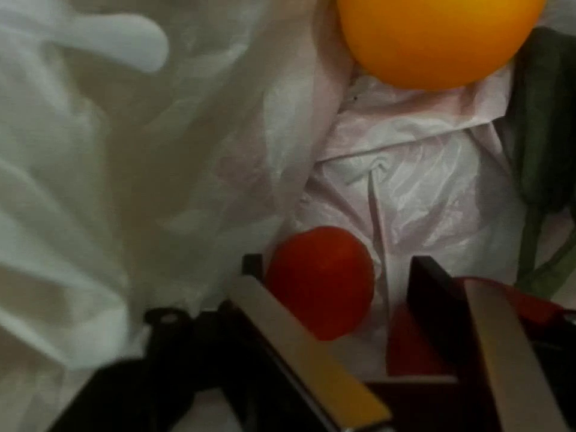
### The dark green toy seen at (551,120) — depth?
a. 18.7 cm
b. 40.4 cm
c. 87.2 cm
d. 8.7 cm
a.

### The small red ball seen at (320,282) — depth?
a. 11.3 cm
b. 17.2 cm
b.

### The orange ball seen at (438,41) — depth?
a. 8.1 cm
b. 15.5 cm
b.

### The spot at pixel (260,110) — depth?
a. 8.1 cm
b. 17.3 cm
b.

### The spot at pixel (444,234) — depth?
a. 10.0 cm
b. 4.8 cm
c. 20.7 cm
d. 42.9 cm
c.

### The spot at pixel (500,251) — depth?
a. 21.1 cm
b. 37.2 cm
a.

